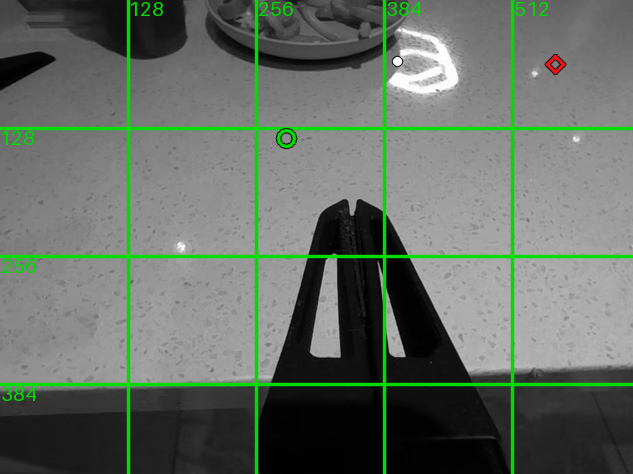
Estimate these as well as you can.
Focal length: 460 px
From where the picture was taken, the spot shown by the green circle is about 34.0 centimetres away.
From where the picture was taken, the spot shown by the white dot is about 41.7 centimetres away.
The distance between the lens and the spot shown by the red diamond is 43.2 centimetres.
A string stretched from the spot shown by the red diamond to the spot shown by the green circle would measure 27.7 centimetres.
